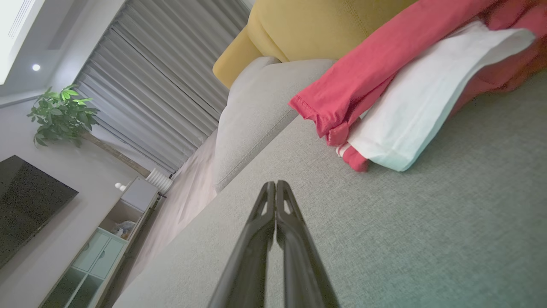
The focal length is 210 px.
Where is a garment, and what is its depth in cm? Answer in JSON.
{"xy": [410, 85], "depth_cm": 16.4}
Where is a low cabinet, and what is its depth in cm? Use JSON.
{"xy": [107, 244], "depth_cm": 197.9}
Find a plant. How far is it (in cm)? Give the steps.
Location: (60, 115)
Opposite edges: (62, 140), (63, 88)
Size in pixels = sqrt((63 - 62)^2 + (140 - 88)^2) = 52 px
True size: about 67.1 cm
Depth = focal length * true size / size in pixels = 210 * 67.1 / 52 = 271.0 cm
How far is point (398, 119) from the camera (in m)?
0.165
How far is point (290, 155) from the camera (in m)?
0.309
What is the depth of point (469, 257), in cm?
11.1
